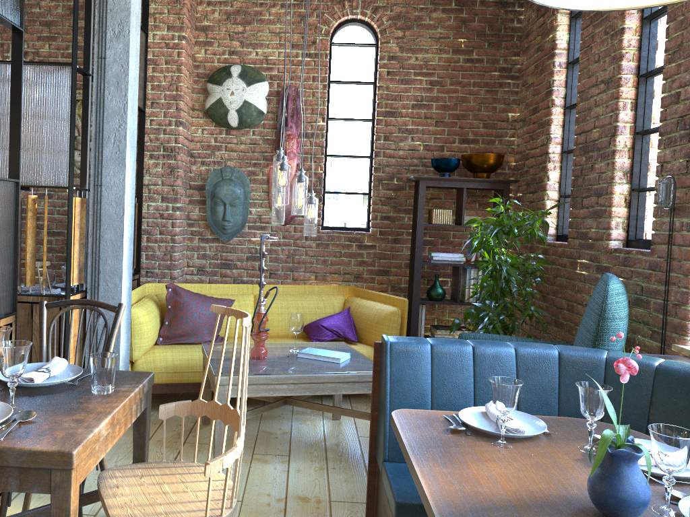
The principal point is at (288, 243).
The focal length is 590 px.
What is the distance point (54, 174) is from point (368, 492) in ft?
7.47

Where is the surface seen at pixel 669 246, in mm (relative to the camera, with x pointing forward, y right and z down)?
(2753, 1766, 16)

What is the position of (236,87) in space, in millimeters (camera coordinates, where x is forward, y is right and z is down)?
(4781, -425, -1252)

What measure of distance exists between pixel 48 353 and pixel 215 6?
3438 millimetres

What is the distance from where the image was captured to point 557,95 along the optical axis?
13.7 ft

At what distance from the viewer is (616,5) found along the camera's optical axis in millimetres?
1491

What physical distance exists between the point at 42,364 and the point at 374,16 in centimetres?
390

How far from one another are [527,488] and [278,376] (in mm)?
1700

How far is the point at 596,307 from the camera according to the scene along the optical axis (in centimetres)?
270

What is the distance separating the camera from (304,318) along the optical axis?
4.64 metres

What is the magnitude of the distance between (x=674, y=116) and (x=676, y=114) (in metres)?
0.02

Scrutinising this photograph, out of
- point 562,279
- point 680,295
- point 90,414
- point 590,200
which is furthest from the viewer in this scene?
point 562,279

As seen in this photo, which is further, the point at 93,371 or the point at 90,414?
the point at 93,371

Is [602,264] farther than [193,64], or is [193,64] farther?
[193,64]

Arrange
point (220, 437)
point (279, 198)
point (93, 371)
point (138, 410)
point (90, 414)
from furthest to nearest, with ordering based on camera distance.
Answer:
point (279, 198) > point (220, 437) > point (138, 410) > point (93, 371) > point (90, 414)

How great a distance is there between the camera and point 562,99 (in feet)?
13.7

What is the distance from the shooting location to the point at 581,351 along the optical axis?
2.38 metres

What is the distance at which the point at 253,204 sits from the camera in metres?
4.96

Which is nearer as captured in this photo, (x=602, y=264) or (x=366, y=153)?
(x=602, y=264)

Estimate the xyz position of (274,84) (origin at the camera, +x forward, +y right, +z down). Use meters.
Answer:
(4.92, -0.12, -1.32)

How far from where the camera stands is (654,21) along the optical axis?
10.5 feet

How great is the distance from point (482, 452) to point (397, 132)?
357cm

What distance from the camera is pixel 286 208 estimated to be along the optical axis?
490 centimetres
